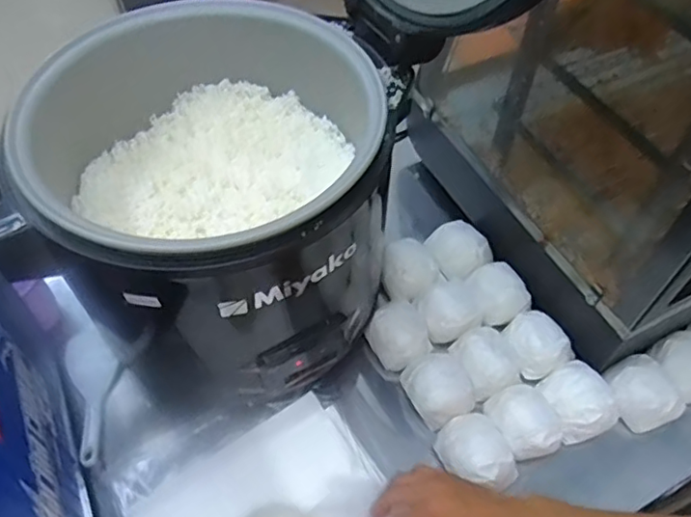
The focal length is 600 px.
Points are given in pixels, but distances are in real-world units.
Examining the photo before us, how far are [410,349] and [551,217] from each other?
0.240 m

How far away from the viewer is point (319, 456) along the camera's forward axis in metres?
0.674

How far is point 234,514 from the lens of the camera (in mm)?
640

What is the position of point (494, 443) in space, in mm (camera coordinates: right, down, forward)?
(168, 208, 674)

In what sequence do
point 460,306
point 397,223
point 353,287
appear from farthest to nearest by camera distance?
1. point 397,223
2. point 460,306
3. point 353,287

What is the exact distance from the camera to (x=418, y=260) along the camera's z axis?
2.720ft

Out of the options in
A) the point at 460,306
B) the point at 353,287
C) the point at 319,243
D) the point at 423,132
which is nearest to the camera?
the point at 319,243

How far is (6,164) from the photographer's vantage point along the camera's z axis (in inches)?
20.37

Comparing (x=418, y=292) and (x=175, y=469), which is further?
(x=418, y=292)

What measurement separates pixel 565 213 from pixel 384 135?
29.7 centimetres

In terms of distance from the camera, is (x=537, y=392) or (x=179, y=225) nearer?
(x=179, y=225)

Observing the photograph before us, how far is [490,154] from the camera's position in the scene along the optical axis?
79.1 centimetres

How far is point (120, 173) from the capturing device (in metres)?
0.698

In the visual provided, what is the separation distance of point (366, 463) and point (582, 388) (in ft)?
0.882

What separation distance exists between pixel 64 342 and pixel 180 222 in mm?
279

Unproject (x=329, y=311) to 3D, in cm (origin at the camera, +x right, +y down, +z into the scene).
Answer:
(-1.9, 6.3, 71.6)

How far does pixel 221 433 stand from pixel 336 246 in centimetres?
26.6

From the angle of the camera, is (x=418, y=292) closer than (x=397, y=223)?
Yes

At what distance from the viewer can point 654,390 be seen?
2.301 ft

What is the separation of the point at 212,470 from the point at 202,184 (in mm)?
321

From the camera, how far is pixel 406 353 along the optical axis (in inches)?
28.95

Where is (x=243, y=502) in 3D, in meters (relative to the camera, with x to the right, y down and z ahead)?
(-0.110, 0.264, 0.646)

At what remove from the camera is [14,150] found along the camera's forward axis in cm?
51.7
